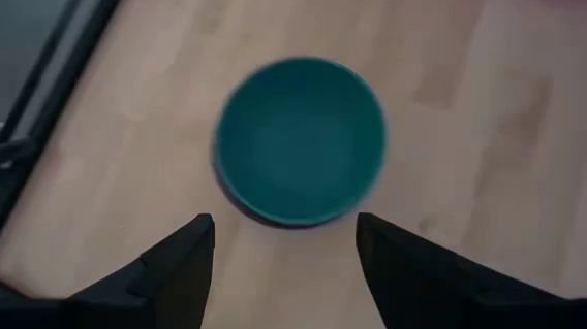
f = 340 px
Ignore everything else; how wide is the teal bowl near (300, 139)? [centimetres]
15.1 cm.
Depth reading at the teal bowl near (300, 139)? [centimetres]
33.0 cm.
